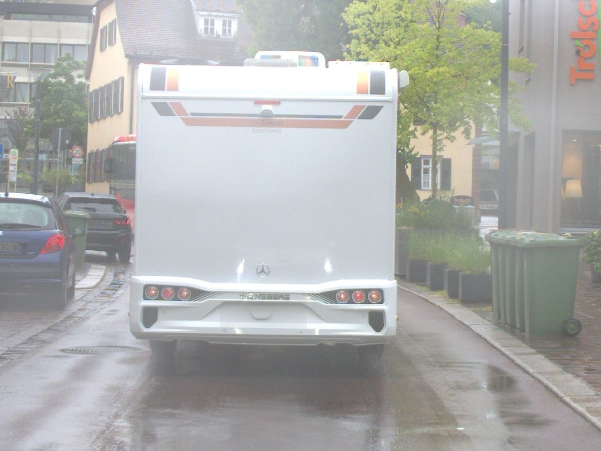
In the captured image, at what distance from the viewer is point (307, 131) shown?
13600 millimetres

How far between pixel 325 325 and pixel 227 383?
0.92 m

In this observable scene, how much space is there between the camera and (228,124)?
13574 mm

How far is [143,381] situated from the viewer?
1345 cm

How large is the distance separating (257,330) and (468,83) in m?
17.7

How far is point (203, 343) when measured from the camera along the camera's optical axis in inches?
536

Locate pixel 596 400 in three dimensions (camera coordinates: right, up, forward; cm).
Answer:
(223, -131, 1244)

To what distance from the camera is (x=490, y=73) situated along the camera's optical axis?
3070cm

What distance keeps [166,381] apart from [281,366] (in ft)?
3.10

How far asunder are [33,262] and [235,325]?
26.1 ft

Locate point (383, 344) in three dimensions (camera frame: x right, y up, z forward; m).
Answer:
(0.68, -0.98, 13.60)

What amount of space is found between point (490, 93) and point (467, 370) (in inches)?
637

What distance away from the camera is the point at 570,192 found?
38.2m

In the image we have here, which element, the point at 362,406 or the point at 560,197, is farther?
the point at 560,197

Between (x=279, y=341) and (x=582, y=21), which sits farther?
(x=582, y=21)

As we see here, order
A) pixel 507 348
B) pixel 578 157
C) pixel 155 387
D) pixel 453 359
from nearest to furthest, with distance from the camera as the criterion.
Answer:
pixel 155 387
pixel 453 359
pixel 507 348
pixel 578 157

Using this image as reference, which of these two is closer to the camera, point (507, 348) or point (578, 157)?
point (507, 348)

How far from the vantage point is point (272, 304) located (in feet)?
44.5

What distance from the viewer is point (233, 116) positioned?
13.6m

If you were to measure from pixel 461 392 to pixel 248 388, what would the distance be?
1768 mm

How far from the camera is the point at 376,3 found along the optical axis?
103 ft

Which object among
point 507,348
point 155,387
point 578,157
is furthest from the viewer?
point 578,157

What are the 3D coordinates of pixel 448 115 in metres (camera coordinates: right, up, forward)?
(2.65, 1.96, 29.70)
